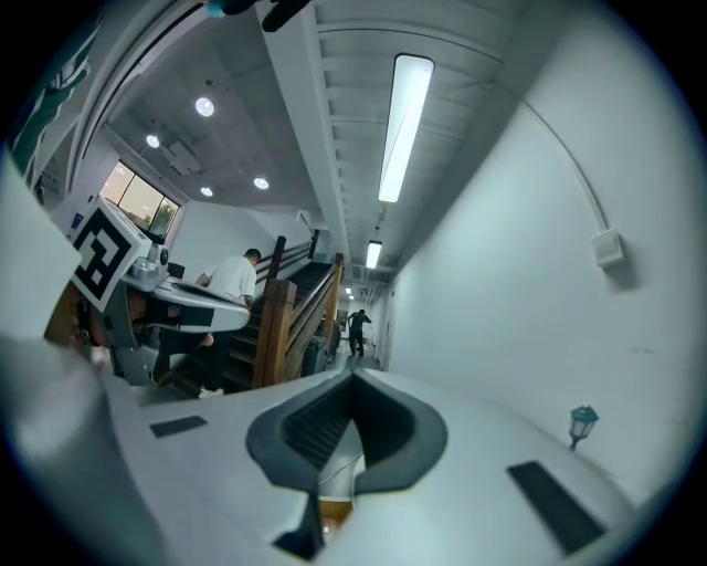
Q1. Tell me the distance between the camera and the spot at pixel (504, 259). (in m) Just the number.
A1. 0.66

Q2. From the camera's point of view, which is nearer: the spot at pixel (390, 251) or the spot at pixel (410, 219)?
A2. spot at pixel (410, 219)

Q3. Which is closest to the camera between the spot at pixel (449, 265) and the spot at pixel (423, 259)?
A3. spot at pixel (449, 265)

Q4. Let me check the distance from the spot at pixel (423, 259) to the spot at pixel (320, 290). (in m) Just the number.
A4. 1.39

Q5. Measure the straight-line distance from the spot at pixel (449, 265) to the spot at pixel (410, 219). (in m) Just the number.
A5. 1.21

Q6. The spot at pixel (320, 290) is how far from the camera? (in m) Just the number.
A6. 2.24

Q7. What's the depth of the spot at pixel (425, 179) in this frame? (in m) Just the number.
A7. 1.49

